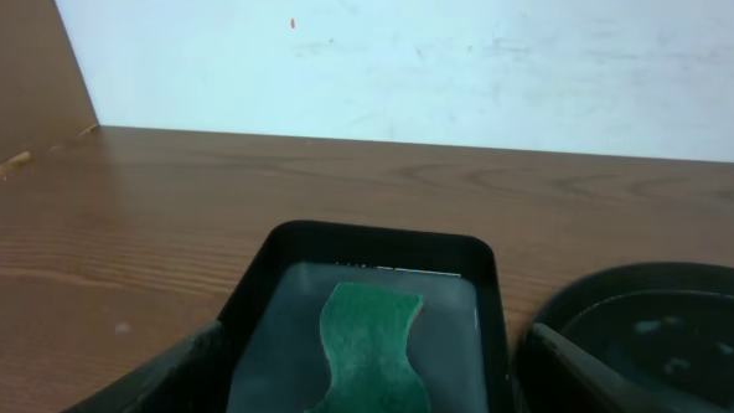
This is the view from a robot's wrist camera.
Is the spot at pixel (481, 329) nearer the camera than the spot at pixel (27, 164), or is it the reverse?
the spot at pixel (481, 329)

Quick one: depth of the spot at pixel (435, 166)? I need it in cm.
54.4 cm

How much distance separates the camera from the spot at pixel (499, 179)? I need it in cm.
51.2 cm

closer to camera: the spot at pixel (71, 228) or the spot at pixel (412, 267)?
the spot at pixel (412, 267)

